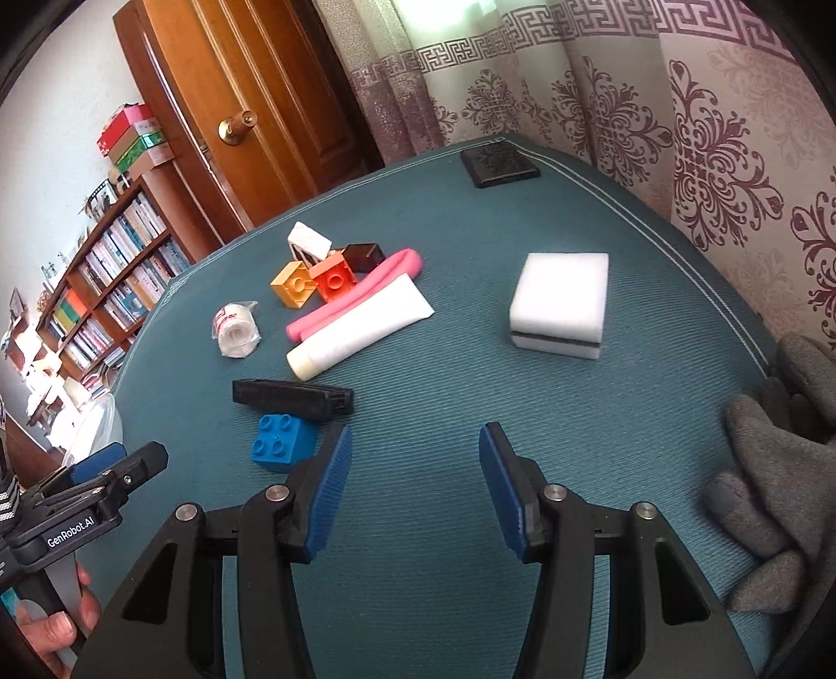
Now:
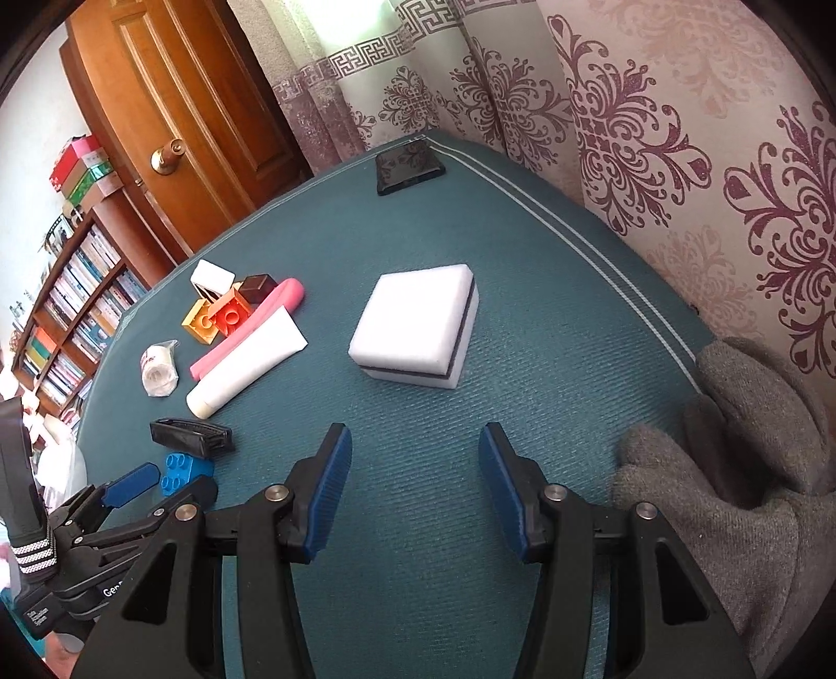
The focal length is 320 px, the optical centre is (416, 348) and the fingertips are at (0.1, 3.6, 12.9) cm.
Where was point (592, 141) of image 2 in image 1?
[691, 168]
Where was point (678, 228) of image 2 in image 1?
[753, 249]
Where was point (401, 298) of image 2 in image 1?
[554, 275]
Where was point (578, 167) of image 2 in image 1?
[667, 187]
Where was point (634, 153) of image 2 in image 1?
[725, 184]
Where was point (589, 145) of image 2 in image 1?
[687, 171]
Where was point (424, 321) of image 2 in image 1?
[581, 296]
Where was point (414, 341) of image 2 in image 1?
[574, 312]
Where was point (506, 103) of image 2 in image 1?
[608, 120]
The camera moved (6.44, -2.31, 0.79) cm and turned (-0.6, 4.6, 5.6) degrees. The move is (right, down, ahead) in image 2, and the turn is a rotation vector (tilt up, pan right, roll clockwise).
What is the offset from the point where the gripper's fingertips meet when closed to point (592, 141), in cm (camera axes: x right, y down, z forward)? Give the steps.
Match in image 1: (691, 168)
Lens distortion: too large to triangulate
Depth by eye ~ 13.7 cm
Right of the camera ~ 10.3 cm
Down from the camera ~ -12.1 cm
From the fingertips = (right, down, depth) - fingertips = (10.3, -12.1, 13.7) - (0.1, 3.6, 12.9) = (10.2, -15.7, 0.8) cm
Between the fingers? no
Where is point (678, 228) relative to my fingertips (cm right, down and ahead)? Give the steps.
Match in image 1: (753, 249)
Lens distortion: too large to triangulate
Depth by eye ~ 11.9 cm
Right of the camera ~ 14.2 cm
Down from the camera ~ -6.5 cm
From the fingertips = (right, down, depth) - fingertips = (14.2, -6.5, 11.9) - (0.1, 3.6, 12.9) = (14.1, -10.1, -1.0) cm
Between the fingers? no
